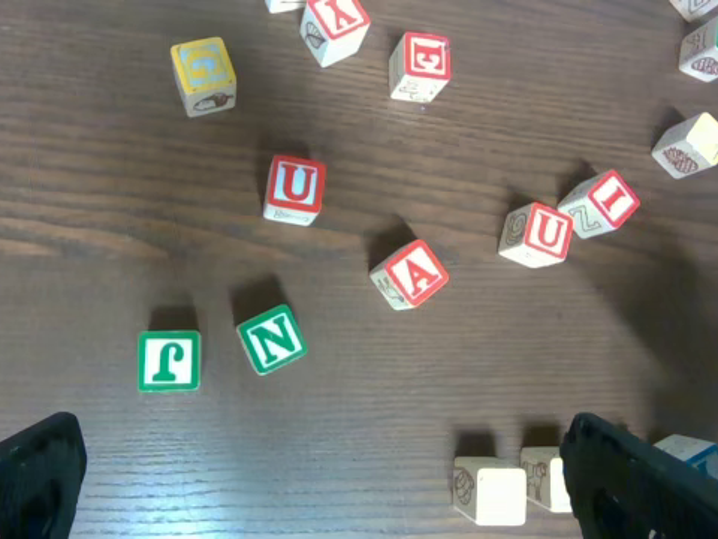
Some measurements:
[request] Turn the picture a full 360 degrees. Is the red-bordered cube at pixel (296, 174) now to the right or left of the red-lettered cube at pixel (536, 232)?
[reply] Left
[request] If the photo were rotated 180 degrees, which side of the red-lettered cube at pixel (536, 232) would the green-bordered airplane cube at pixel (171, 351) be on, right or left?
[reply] Right
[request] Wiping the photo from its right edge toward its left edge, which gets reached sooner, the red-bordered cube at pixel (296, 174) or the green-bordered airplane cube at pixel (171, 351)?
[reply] The red-bordered cube
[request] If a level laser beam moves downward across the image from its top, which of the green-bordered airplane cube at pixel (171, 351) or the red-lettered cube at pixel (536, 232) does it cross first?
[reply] The red-lettered cube
